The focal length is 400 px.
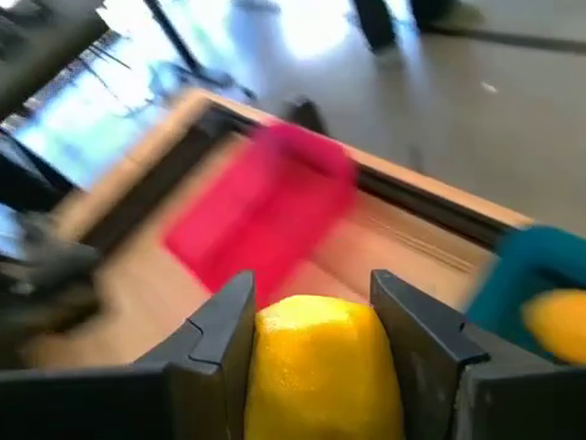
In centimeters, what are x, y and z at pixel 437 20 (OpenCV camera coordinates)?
(72.6, -100.4, 199.0)

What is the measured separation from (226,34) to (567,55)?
2.152 m

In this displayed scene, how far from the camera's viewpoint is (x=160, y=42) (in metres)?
3.029

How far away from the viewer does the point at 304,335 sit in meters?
0.080

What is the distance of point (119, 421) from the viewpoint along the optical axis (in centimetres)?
3.4

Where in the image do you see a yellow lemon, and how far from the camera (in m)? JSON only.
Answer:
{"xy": [316, 356], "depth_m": 0.078}

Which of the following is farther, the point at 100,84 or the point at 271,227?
the point at 100,84

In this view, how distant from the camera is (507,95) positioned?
1.552 m

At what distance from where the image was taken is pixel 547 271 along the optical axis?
0.295m

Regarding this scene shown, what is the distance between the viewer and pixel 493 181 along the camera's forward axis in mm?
1368

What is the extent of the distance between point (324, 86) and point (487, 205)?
1829 mm

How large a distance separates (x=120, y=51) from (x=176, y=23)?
0.521 meters

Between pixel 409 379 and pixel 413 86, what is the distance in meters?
1.894

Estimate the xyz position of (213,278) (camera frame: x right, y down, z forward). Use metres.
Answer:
(-0.086, 0.063, 0.425)

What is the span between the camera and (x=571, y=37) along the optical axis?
158.8cm

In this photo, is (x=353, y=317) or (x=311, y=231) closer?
(x=353, y=317)

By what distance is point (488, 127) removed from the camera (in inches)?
59.05

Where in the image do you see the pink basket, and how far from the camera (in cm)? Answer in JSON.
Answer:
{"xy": [269, 208], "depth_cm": 46.4}
